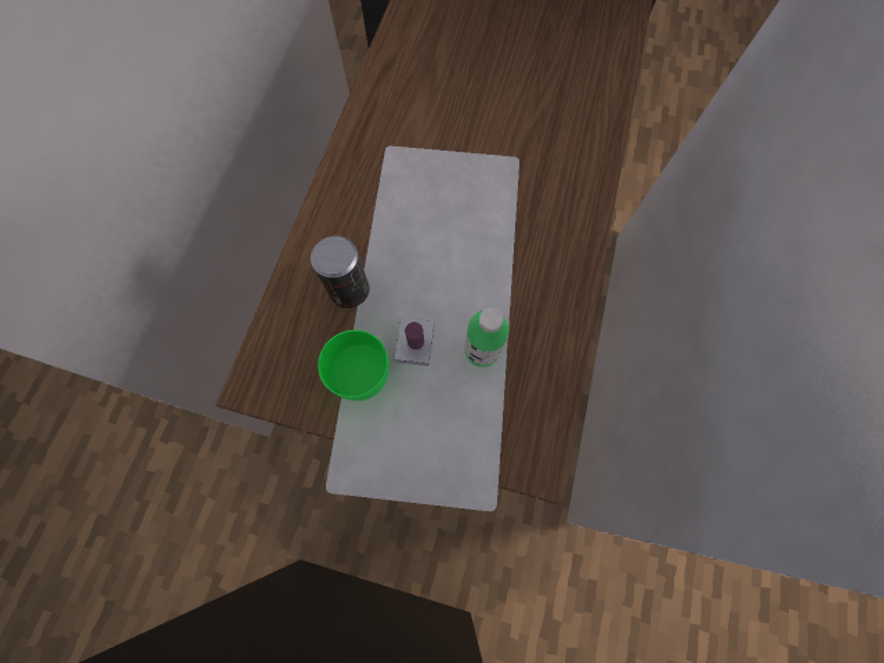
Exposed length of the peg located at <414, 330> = 2.0 in
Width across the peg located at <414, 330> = 1.0 in
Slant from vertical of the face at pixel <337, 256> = 90°
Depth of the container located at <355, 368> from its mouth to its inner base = 2.0 in
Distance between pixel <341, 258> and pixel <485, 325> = 8.7 in
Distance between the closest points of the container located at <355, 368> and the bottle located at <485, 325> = 4.6 in
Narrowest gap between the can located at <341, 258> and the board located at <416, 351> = 2.7 in
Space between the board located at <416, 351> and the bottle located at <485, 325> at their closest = 2.0 in
